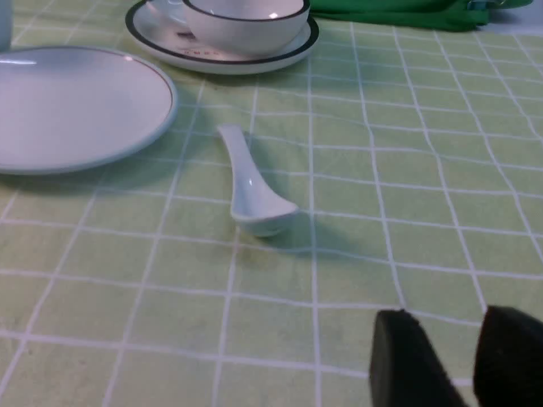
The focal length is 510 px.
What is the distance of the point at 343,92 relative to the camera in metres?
0.475

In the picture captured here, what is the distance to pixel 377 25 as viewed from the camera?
1.991 feet

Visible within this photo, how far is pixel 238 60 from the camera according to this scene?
456 millimetres

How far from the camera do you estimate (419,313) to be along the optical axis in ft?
0.941

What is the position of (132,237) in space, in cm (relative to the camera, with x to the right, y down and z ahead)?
(-8.4, 2.1, 31.0)

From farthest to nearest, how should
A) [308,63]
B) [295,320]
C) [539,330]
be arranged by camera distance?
[308,63] → [295,320] → [539,330]

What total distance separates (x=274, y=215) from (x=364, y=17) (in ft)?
1.274

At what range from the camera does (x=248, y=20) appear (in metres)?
0.423

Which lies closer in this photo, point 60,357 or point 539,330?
point 539,330

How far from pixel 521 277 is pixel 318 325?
0.447 ft

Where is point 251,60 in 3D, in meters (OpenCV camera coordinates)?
(-0.017, -0.127, 0.458)

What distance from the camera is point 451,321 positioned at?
28.4cm

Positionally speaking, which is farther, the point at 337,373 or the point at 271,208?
the point at 271,208

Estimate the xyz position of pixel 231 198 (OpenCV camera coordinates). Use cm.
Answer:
(-2.7, -0.3, 34.6)

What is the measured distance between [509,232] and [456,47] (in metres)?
0.304

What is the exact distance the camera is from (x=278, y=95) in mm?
459

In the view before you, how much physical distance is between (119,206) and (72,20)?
30.4 centimetres

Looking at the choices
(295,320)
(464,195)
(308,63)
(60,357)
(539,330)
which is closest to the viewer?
(539,330)

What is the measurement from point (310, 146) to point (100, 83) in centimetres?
18.4

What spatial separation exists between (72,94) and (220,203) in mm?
171

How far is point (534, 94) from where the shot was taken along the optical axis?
50.8 centimetres

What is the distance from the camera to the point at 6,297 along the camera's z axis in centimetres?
26.7
